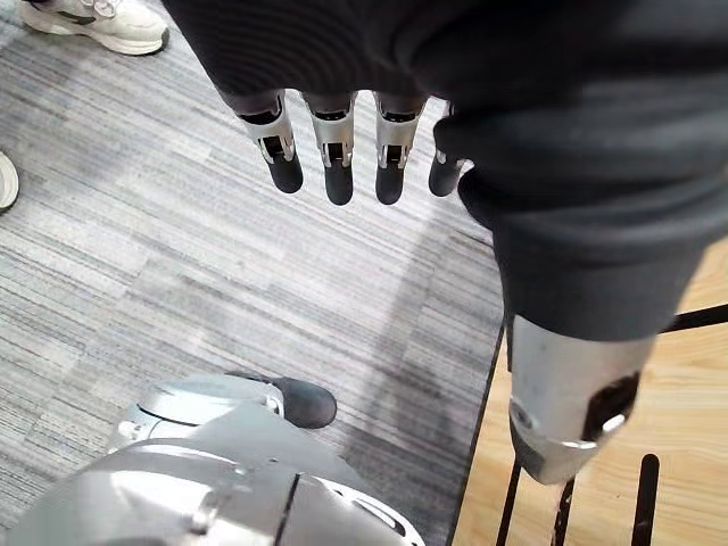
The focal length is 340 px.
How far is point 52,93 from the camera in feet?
1.97

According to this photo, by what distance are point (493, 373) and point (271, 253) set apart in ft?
1.50

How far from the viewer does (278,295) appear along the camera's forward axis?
0.59 m

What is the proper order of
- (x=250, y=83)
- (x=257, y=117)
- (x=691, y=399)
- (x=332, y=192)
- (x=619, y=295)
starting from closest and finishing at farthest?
(x=619, y=295) → (x=250, y=83) → (x=257, y=117) → (x=332, y=192) → (x=691, y=399)

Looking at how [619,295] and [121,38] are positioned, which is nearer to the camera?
[619,295]

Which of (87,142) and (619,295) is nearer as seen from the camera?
(619,295)

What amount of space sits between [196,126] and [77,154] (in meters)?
0.20

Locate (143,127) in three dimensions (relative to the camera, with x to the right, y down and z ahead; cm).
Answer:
(-41.2, -27.9, 62.0)

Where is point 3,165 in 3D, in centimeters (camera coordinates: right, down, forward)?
(-59.9, -19.1, 55.0)

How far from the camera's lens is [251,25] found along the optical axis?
0.07 m

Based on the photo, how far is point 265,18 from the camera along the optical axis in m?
0.07

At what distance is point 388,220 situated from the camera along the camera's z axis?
67.7cm

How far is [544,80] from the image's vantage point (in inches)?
1.90

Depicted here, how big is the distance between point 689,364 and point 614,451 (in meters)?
0.10

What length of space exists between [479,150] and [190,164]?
68.5 centimetres

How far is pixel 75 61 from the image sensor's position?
0.62 meters

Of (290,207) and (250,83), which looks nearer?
(250,83)

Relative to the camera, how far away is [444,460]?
57.1cm

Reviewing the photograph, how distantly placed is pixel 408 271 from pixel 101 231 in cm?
52.0

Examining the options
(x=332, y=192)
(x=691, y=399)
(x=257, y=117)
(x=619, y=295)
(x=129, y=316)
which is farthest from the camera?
(x=129, y=316)

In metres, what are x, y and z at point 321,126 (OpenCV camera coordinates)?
(-0.021, -0.063, 0.139)

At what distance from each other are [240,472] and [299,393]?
1.276 feet

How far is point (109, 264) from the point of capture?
0.55 metres
